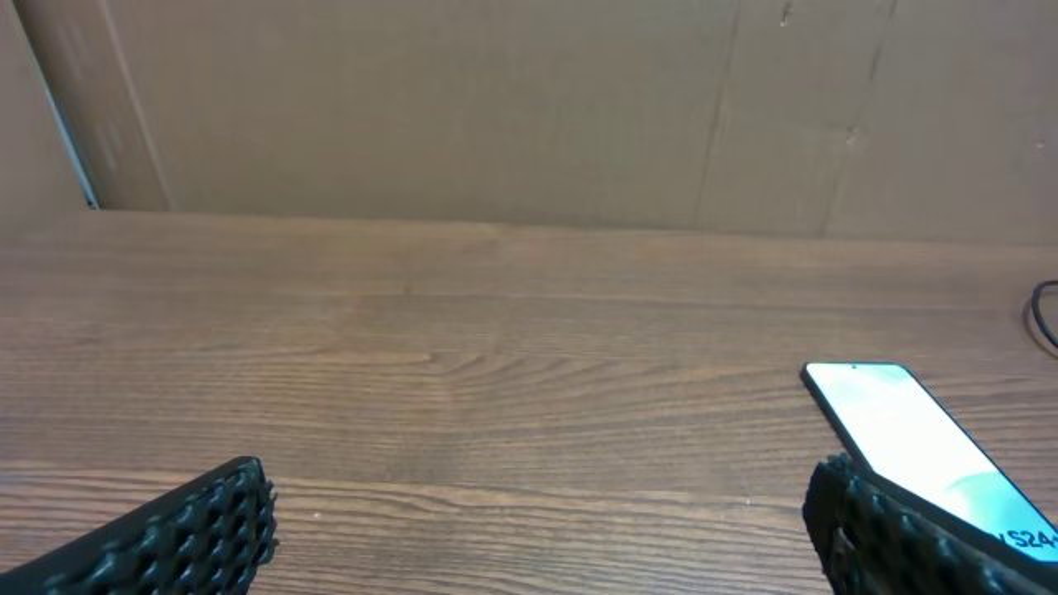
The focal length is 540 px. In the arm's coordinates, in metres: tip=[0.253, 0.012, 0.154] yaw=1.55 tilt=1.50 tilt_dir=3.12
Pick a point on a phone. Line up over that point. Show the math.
Phone: at (901, 435)
Where the gripper would land: below the image
Gap right in the image ≈ 0.232 m
Gap up in the image ≈ 0.172 m
Image right, in the arm's axes = (cos(yaw), sin(yaw)) = (cos(1.55), sin(1.55)) = (0.021, 1.000)
Image up, in the arm's axes = (-sin(yaw), cos(yaw)) = (-1.000, 0.021)
Move = gap right × image right + gap up × image up = 0.232 × (0.021, 1.000) + 0.172 × (-1.000, 0.021) = (-0.167, 0.236) m
Goal = tip + move = (0.253, 0.012) + (-0.167, 0.236) = (0.086, 0.248) m
Distance to move = √((-0.167)² + 0.236²) = 0.289 m
Lined up before the move (within 0.02 m)? 0.289 ≥ 0.02, so no
